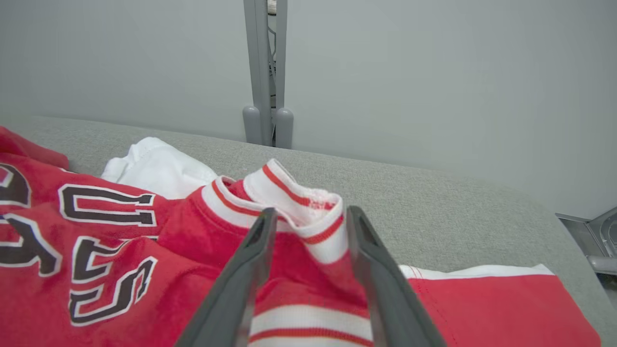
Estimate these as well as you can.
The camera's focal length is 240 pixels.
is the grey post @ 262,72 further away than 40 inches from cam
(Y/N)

N

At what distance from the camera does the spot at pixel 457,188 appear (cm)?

It's 29.0 centimetres away.

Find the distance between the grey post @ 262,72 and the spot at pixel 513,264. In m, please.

Around 0.478 metres, point to point.

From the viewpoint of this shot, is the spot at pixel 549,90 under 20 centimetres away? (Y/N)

N

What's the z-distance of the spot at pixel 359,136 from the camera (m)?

I'd estimate 0.556 metres.

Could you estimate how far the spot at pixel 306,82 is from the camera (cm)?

Around 47.2 centimetres.

